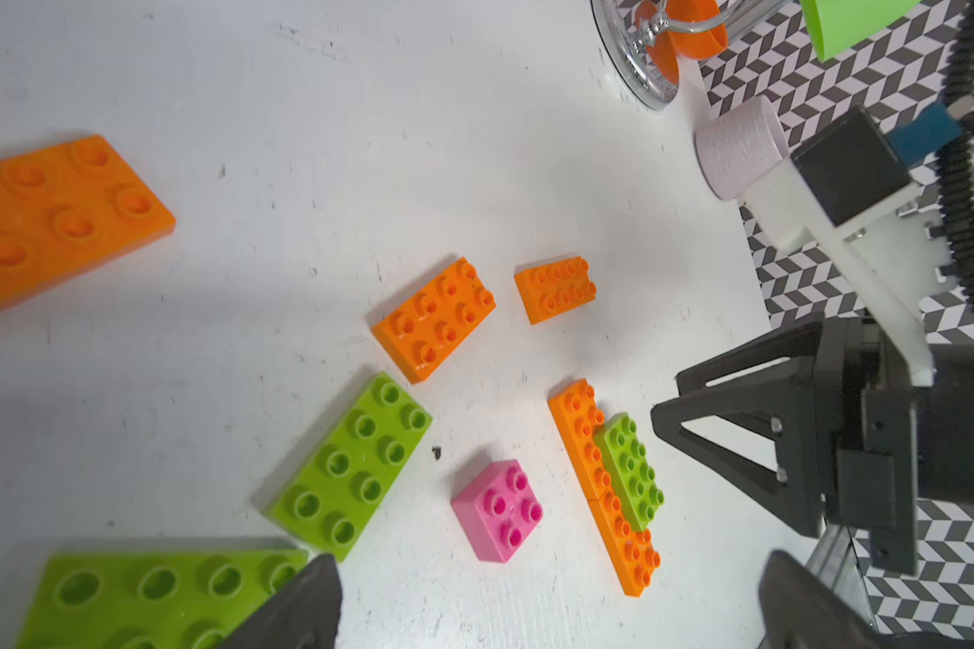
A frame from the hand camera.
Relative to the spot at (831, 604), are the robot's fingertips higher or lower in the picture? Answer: higher
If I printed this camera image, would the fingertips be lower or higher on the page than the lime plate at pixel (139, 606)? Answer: higher
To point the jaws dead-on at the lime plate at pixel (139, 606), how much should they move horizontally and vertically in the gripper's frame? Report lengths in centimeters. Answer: left: 10.7 centimeters and down: 3.5 centimeters
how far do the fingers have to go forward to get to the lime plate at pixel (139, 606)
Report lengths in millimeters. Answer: about 11 millimeters
